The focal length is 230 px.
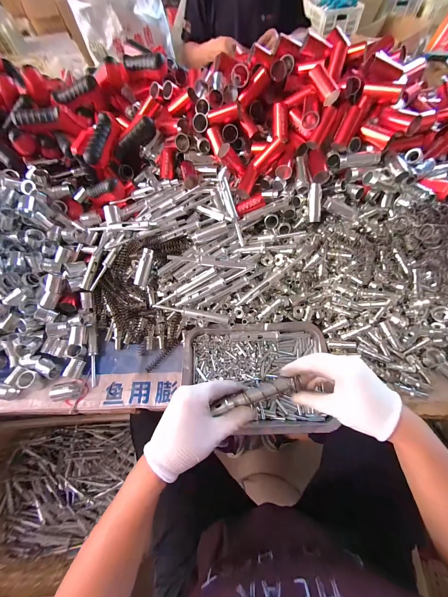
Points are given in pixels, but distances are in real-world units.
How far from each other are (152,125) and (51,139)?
0.24 m

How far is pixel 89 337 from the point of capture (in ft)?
1.44

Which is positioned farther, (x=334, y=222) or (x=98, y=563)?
(x=334, y=222)

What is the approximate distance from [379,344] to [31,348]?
0.63 metres

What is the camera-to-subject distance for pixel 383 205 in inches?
18.39

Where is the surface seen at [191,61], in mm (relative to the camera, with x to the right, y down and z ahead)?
(-148, -1091, 1043)

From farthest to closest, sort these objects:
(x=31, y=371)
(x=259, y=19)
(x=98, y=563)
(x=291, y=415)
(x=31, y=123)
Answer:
(x=259, y=19)
(x=31, y=123)
(x=31, y=371)
(x=291, y=415)
(x=98, y=563)

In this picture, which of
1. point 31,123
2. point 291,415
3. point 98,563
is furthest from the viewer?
point 31,123

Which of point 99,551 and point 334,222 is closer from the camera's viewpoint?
point 99,551

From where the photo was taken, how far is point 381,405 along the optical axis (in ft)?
0.83

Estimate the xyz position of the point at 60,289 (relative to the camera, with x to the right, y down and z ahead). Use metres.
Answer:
(-0.321, -0.017, 0.445)

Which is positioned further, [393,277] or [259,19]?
[259,19]

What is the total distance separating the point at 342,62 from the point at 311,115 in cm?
11.3

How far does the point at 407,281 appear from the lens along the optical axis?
41.8 centimetres

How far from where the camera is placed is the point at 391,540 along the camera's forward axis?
0.33m

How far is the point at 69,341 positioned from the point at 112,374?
10.1 cm

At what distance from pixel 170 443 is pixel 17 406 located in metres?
0.35

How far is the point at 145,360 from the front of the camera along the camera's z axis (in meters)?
0.43

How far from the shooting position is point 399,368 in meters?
0.39

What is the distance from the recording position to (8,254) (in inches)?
16.81

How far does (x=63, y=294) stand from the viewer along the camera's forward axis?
17.70 inches

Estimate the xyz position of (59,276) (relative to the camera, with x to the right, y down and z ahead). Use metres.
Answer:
(-0.322, -0.043, 0.444)

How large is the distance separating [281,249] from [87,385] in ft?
1.46
